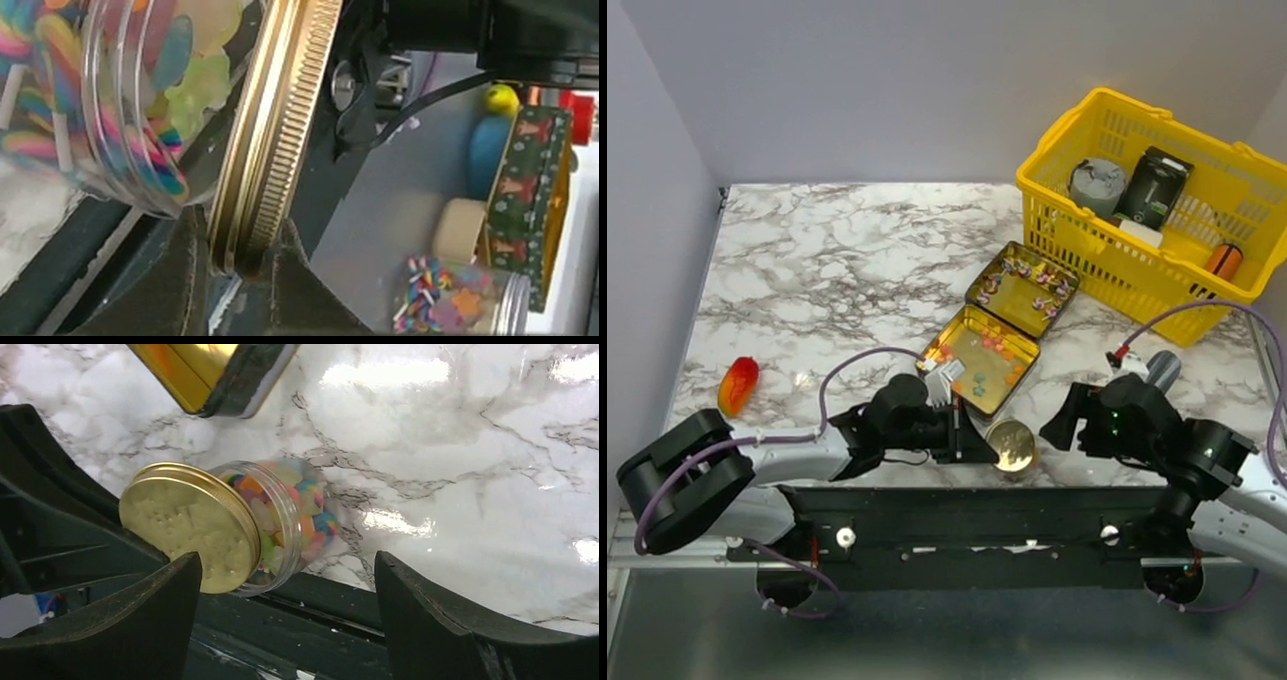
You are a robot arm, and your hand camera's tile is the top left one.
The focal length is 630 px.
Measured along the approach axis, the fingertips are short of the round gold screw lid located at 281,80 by 0.6 cm.
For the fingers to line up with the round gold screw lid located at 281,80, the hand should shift 0.7 cm right.
